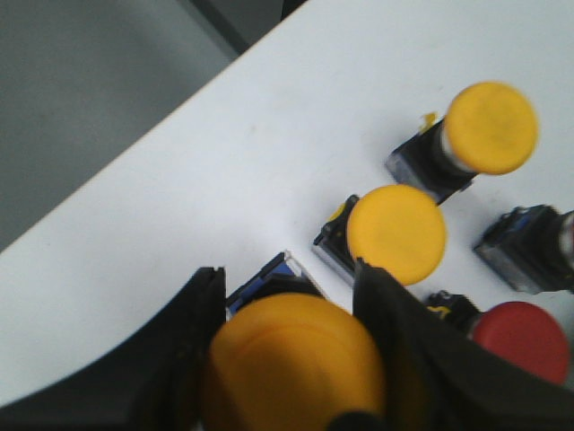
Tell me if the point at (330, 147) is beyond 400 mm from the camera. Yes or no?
No
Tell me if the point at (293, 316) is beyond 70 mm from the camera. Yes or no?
Yes
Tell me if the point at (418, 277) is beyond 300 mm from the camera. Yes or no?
No
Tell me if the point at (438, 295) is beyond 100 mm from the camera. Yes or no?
Yes
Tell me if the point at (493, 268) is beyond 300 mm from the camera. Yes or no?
No
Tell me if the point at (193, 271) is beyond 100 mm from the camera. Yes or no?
Yes
